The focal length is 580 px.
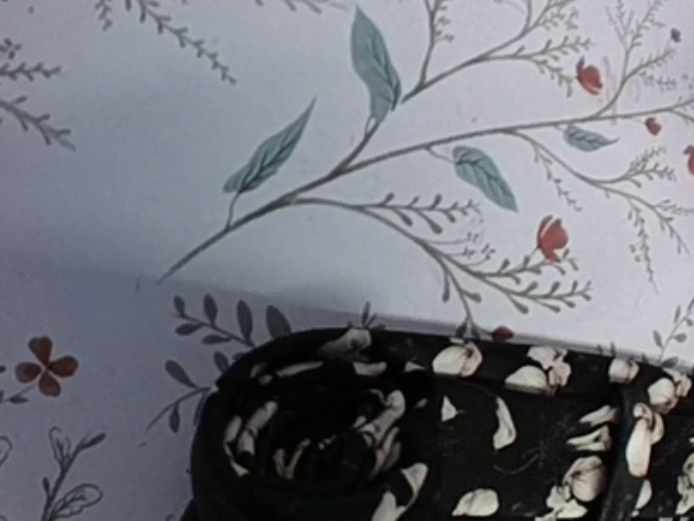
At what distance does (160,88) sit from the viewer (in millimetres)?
117

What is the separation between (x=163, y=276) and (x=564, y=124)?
0.382 feet

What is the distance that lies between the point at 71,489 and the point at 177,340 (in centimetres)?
4.0

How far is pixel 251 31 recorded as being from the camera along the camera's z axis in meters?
0.125

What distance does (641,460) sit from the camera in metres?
0.148

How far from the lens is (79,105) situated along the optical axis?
0.111 m

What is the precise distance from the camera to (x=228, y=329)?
0.121 meters

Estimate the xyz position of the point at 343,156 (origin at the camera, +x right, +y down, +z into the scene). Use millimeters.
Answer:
(-1, -24, 132)

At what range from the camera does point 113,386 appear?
11.1cm

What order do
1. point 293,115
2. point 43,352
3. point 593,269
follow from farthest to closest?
point 593,269, point 293,115, point 43,352

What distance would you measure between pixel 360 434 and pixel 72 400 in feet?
0.193

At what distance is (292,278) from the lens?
126 mm

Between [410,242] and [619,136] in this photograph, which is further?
[619,136]

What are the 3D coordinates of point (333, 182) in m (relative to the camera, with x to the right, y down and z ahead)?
(-0.003, -0.018, 0.131)

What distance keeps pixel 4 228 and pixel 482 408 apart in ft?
0.373

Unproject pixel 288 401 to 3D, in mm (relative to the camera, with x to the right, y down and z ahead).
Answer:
(-10, 26, 103)

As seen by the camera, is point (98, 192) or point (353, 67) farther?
point (353, 67)

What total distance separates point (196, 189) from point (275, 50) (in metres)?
0.037

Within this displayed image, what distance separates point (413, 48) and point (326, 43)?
24mm

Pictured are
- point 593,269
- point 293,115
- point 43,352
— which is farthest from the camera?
point 593,269

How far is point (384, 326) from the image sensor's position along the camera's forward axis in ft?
0.439

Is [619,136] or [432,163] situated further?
[619,136]

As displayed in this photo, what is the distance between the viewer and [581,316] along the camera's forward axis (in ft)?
0.512
